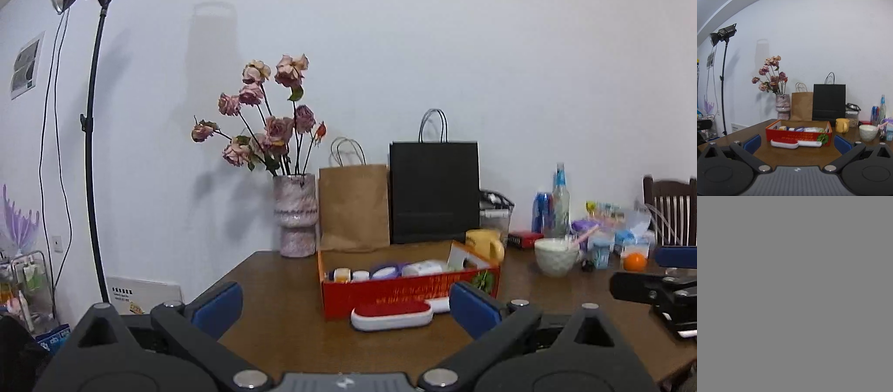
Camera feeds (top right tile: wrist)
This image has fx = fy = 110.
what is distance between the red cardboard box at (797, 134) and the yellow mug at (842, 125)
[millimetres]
About 322 millimetres apart.

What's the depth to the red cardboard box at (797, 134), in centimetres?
Around 50.2 centimetres.

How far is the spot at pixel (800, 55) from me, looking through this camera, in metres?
The camera is 1.006 metres from the spot at pixel (800, 55).

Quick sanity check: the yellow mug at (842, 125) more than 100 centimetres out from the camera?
No

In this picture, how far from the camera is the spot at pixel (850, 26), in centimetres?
The spot at pixel (850, 26) sits about 81.2 centimetres away.

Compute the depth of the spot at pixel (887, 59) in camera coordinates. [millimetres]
Looks like 698 millimetres.

